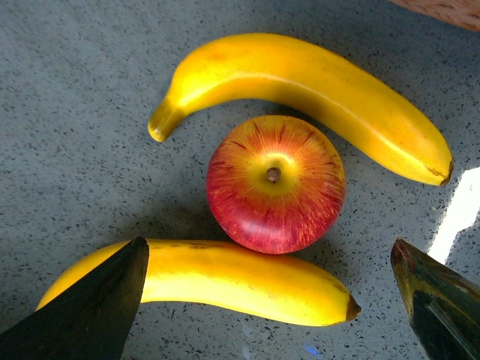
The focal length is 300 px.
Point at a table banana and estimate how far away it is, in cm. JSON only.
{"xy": [286, 70], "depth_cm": 18.7}
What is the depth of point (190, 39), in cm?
24.0
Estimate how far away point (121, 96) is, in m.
0.233
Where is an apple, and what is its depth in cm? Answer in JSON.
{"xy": [275, 175], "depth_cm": 14.1}
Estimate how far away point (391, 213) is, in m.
0.201
